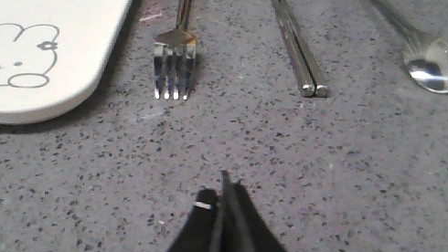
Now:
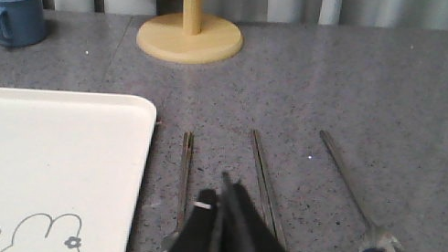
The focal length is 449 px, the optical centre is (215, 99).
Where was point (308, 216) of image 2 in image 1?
[336, 34]
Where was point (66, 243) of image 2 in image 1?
[39, 46]
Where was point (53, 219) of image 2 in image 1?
[24, 28]
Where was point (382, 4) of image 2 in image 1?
out of view
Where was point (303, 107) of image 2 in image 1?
out of view
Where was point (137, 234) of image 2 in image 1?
[127, 43]
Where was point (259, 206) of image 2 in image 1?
[275, 25]
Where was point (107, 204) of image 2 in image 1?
[91, 19]
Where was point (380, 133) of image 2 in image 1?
out of view
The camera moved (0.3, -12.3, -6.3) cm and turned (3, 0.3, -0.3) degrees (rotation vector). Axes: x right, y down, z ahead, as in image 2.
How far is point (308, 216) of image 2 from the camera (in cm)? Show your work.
In image 1: (336, 34)
Lens distortion: small
With the camera's turn undone = (336, 34) rotated by (-3, -0.3, 0.3) degrees = (333, 59)
Parallax in y = 59 − 216 = -157 px
Pixels from centre = 59 − 99 = -40 px
Depth = (focal length × move down − pixels from centre × move ahead) ÷ parallax = (449 × (-12.3) − (-40) × (-6.3)) ÷ (-157) = (-5522.7 − 252) ÷ (-157) = -5774.7 ÷ (-157) = 36.8 cm
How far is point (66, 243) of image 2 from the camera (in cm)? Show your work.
In image 1: (39, 46)
Lens distortion: small
With the camera's turn undone = (39, 46) rotated by (-3, -0.3, 0.3) degrees = (37, 69)
Parallax in y = 69 − 243 = -174 px
Pixels from centre = 69 − 99 = -30 px
Depth = (focal length × move down − pixels from centre × move ahead) ÷ parallax = (449 × (-12.3) − (-30) × (-6.3)) ÷ (-174) = (-5522.7 − 189) ÷ (-174) = -5711.7 ÷ (-174) = 32.8 cm
